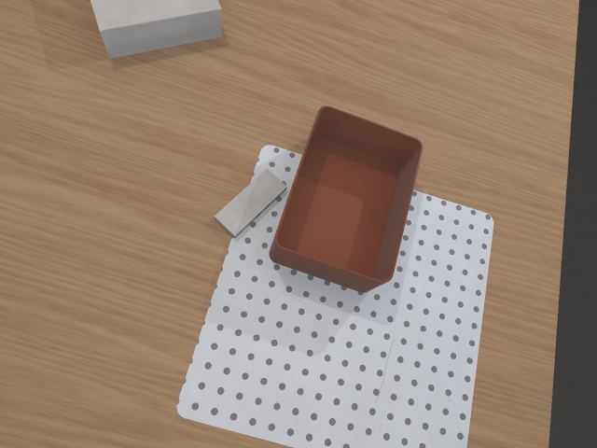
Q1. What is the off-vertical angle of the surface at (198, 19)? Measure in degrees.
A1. 0

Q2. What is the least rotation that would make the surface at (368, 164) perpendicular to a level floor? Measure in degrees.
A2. 90

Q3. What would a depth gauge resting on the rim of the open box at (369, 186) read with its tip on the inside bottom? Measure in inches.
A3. 2.6

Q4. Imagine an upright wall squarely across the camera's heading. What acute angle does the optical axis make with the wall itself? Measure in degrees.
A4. 19

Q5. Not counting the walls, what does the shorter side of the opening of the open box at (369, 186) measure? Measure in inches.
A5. 4.7

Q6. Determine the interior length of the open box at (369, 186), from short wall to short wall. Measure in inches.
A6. 6.6

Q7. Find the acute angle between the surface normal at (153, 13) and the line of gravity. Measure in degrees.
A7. 0

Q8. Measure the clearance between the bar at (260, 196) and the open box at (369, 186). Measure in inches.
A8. 0.2

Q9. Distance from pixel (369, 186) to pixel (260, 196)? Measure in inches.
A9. 5.3

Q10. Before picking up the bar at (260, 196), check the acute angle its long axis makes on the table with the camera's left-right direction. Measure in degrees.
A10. 47

